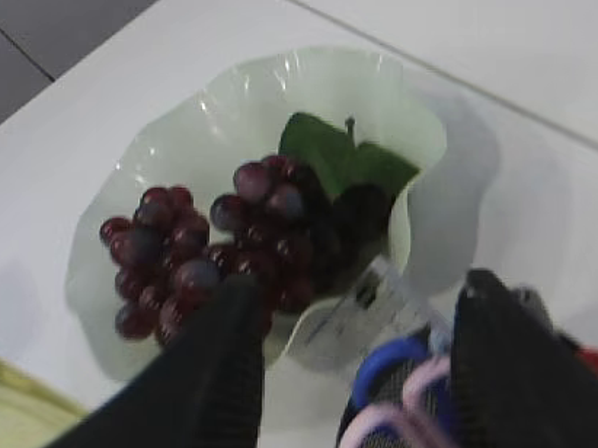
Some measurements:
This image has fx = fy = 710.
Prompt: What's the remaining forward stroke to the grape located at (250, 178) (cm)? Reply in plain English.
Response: The grape located at (250, 178) lies ahead of the gripper tips, along the gripper axis, by 18.8 cm.

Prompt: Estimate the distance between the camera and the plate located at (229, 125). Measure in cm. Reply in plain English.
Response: The camera is separated from the plate by 46.0 cm.

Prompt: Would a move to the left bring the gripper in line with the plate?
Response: Yes.

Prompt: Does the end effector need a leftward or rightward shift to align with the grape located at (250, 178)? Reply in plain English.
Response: Relative to the gripper, the grape located at (250, 178) is on the left.

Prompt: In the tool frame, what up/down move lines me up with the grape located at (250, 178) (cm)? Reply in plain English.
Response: The TCP, moving up or down in the gripper frame to center on the grape located at (250, 178), needs to go 7.4 cm down.

